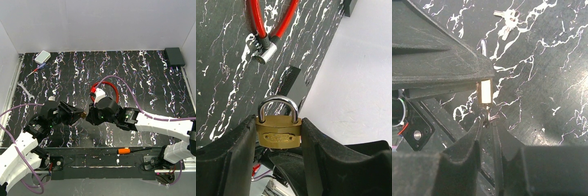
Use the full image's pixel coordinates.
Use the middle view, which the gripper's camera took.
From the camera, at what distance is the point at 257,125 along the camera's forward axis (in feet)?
0.448

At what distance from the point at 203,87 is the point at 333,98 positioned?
0.636 m

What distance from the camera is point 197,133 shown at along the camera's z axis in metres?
0.276

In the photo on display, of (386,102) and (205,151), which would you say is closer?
(205,151)

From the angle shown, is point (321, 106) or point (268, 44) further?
point (321, 106)

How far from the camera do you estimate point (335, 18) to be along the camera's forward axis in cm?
69.7

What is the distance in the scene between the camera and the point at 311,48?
0.601 meters

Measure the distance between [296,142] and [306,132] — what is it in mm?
29

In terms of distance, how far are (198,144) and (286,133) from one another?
0.739 feet

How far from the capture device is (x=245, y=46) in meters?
0.296

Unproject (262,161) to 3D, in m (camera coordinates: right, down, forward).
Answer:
(-0.104, 0.204, 0.562)

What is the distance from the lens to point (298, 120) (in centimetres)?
14.3

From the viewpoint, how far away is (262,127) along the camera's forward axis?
13.5 centimetres

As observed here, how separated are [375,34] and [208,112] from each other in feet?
2.478

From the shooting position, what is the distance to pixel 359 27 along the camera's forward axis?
0.797 metres

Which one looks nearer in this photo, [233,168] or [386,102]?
[233,168]

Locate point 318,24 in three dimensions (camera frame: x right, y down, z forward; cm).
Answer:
(7.5, -22.9, 56.0)

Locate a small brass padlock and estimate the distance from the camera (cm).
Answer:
(279, 136), 14.0 cm
